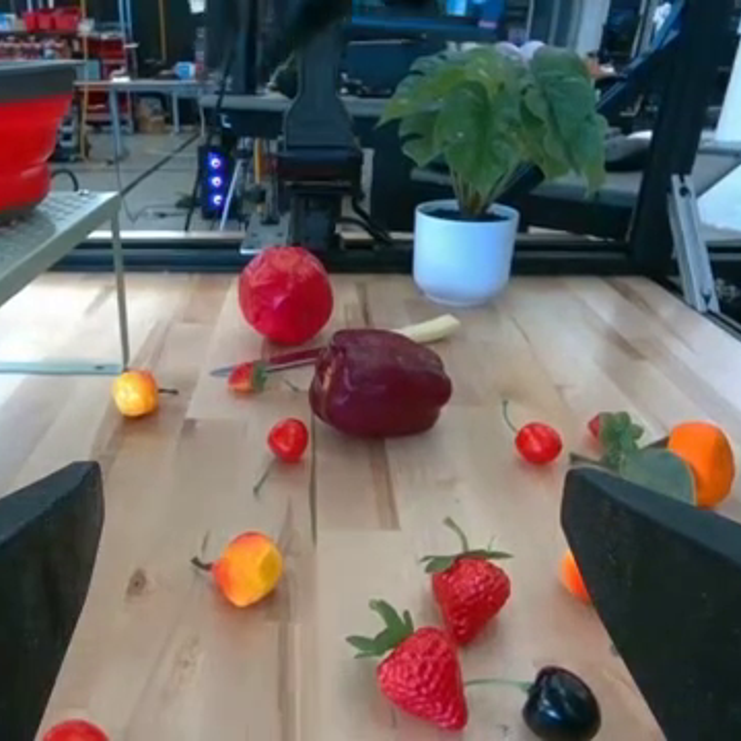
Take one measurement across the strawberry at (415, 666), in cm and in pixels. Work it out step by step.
Real size ~ 3.0 cm
Edge pixels: (392, 701), (439, 631)
Size in the image = sqrt((439 - 392)**2 + (701 - 631)**2) = 84 px
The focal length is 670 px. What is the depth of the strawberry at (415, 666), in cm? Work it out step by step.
Distance = focal length * real size / size in the image = 670 * 3.0 / 84 = 23.9 cm
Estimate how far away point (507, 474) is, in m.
0.40
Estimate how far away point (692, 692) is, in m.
0.08
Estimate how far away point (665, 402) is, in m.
0.48
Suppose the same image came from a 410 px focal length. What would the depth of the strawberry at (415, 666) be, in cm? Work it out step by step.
Distance = focal length * real size / size in the image = 410 * 3.0 / 84 = 14.6 cm
